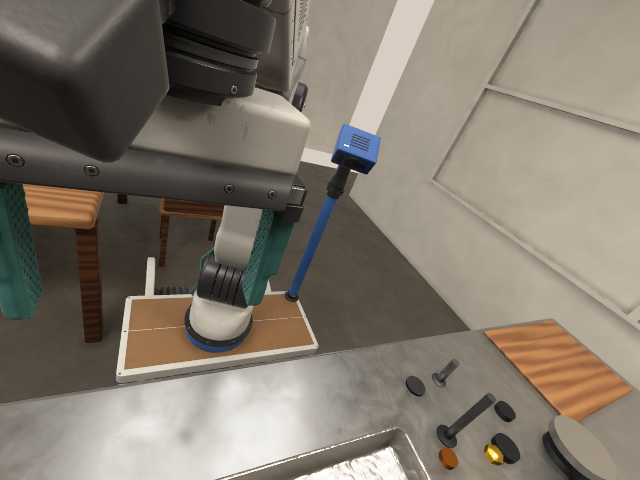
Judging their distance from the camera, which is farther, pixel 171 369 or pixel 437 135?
pixel 437 135

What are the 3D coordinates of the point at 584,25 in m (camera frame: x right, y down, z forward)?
(1.899, -1.540, 2.126)

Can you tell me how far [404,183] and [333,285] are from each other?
171.6 cm

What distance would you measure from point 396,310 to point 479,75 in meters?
2.341

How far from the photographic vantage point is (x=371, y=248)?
3375 mm

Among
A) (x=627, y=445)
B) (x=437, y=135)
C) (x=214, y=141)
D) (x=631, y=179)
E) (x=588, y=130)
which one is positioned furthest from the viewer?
(x=437, y=135)

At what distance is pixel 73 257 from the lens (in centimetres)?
188.2

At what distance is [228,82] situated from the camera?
107 mm

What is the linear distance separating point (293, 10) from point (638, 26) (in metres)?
2.919

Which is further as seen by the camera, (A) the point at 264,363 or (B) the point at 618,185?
(B) the point at 618,185

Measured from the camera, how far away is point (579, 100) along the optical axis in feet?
6.975

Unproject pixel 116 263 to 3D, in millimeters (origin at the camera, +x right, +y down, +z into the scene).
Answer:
(-1347, 155, 1960)

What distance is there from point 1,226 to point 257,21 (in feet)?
0.431

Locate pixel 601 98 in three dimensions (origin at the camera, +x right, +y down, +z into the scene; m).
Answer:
(1.921, -0.966, 2.021)

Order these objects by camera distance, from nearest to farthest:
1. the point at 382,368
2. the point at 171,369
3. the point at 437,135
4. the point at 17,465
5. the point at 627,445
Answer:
1. the point at 17,465
2. the point at 171,369
3. the point at 382,368
4. the point at 627,445
5. the point at 437,135

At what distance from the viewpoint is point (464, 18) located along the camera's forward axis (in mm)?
2980

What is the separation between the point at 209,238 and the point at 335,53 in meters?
4.307

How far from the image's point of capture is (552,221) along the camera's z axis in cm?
222.6

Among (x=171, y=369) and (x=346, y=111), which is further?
(x=346, y=111)

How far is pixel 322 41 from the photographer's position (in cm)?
491.2

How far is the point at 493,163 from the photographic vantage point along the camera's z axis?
8.660 feet

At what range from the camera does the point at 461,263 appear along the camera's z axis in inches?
112.32

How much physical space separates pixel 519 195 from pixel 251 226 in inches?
101.62
